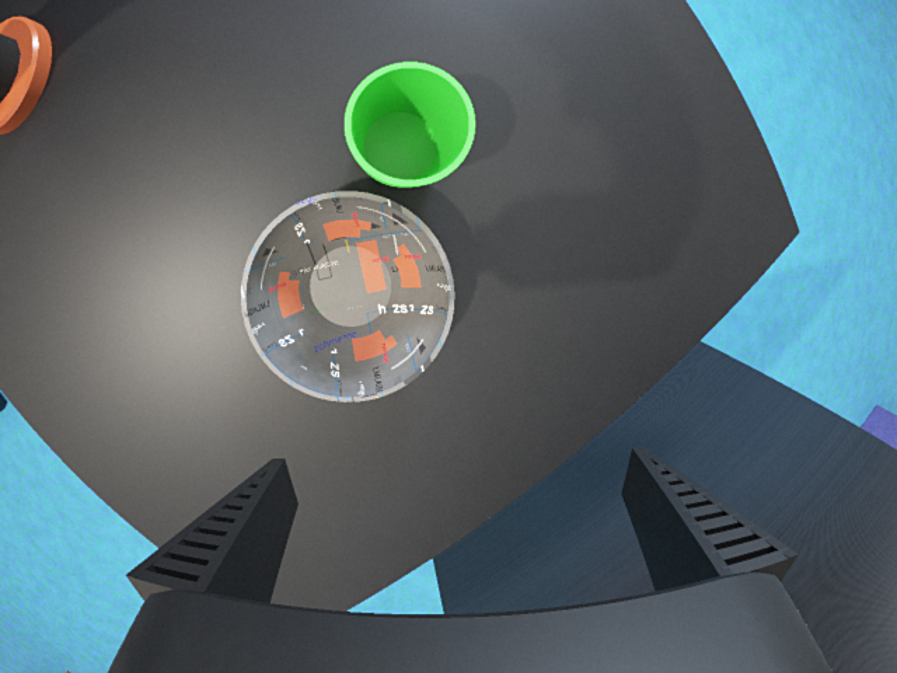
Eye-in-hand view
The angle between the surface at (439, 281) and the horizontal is 66°.
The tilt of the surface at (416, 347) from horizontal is 61°.
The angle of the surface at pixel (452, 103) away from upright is 1°.
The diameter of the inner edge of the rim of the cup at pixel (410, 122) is 4.9 cm.
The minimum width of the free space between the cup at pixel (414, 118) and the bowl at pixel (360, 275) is 0.7 cm.
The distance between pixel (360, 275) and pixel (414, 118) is 10.0 cm.
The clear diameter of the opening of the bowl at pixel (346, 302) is 10.8 cm.
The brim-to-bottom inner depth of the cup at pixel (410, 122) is 7.9 cm.
